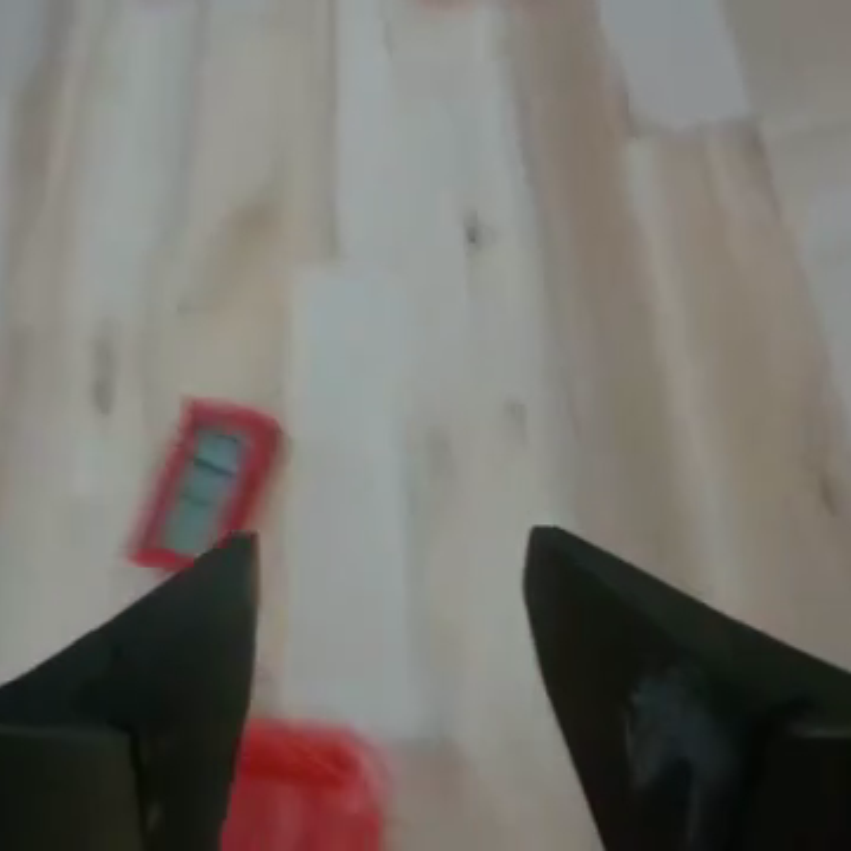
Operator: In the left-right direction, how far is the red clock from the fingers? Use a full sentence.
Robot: The side-to-side move that centers the gripper on the red clock is 0.053 m to the left.
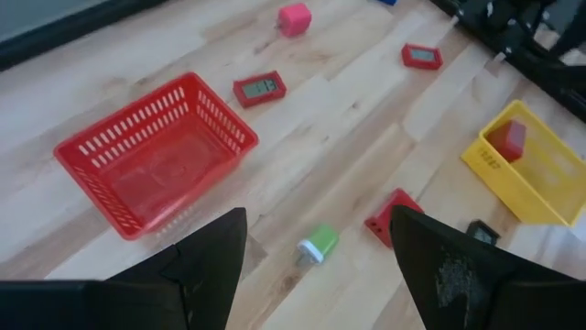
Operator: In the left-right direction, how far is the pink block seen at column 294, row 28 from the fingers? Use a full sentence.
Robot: The side-to-side move that centers the gripper on the pink block seen at column 294, row 28 is 0.013 m to the left.
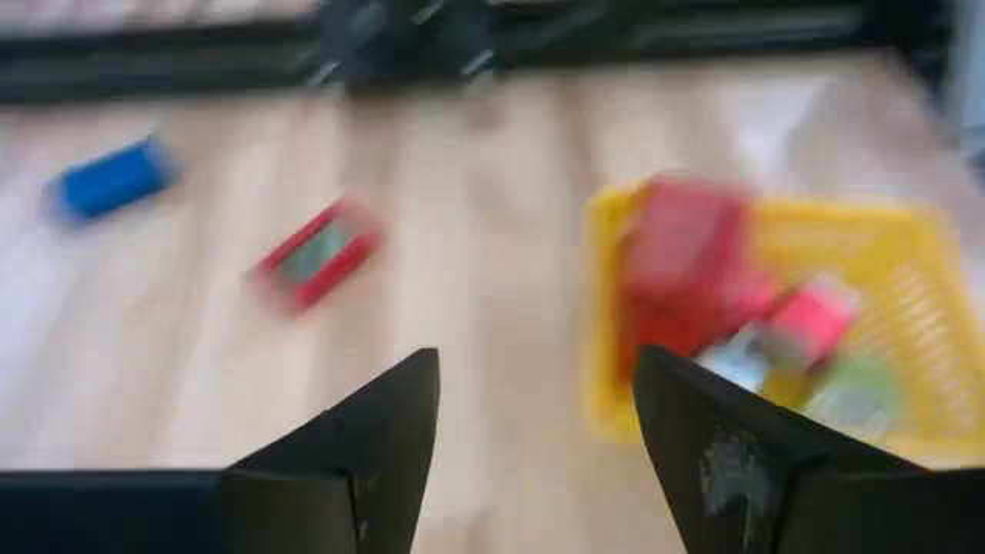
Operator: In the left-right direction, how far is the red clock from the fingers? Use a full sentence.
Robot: The side-to-side move that centers the gripper on the red clock is 0.111 m to the left.
